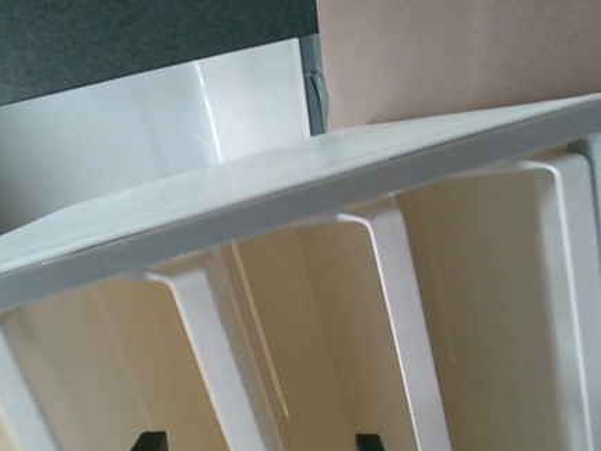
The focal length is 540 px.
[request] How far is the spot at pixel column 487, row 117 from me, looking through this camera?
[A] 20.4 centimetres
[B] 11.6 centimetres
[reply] A
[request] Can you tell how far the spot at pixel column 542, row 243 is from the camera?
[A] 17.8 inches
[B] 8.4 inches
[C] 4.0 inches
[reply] B
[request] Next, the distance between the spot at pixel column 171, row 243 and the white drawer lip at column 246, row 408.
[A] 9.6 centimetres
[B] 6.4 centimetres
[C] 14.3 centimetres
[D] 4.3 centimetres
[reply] B
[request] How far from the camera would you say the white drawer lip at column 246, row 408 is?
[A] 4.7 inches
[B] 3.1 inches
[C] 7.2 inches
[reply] C
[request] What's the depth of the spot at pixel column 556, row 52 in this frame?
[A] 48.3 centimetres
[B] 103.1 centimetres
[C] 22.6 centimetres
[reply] C
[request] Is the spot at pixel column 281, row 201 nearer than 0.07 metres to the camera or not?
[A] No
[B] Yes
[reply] A
